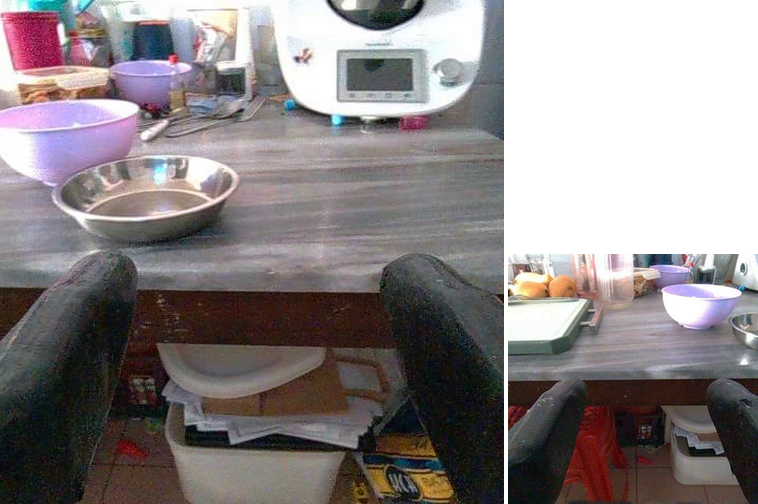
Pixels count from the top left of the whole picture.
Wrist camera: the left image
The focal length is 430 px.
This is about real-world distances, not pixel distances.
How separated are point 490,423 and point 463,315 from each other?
1.7 centimetres

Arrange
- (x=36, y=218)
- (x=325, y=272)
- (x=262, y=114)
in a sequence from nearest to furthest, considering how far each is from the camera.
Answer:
(x=325, y=272)
(x=36, y=218)
(x=262, y=114)

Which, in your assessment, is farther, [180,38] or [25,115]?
[180,38]

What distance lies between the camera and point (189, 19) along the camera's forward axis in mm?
802

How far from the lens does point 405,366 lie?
0.311 ft

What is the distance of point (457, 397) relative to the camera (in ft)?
0.239

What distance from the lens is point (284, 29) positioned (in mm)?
635

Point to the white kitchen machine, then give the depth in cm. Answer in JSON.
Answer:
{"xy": [378, 55], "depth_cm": 61.8}

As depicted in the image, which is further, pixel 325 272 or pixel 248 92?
pixel 248 92

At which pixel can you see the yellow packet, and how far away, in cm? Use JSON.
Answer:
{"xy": [399, 478], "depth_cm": 79.0}

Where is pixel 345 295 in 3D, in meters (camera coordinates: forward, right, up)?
(0.284, 0.062, -0.028)

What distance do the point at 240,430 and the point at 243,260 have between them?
1.703ft

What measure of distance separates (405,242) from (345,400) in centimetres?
52.0

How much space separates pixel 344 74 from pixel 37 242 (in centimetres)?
49.2

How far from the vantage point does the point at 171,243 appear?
1.004 ft

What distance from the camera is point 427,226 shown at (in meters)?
0.329

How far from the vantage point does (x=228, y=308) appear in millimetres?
296

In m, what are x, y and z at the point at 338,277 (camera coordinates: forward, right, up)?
(0.279, 0.056, -0.016)

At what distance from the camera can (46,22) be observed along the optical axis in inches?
27.72
